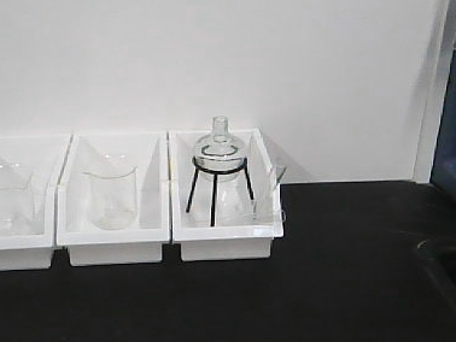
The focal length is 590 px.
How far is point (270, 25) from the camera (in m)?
0.944
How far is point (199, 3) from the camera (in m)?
0.922
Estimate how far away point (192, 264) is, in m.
0.848
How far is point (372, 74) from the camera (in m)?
0.988
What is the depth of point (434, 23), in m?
0.968
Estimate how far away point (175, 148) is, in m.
0.981
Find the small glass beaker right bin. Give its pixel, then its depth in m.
(267, 193), 0.839 m
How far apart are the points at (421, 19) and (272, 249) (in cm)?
45.1
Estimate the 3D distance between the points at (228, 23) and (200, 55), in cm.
6.8
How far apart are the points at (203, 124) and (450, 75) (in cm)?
41.8
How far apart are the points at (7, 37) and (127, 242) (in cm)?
37.5
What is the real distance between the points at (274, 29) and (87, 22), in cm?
29.4
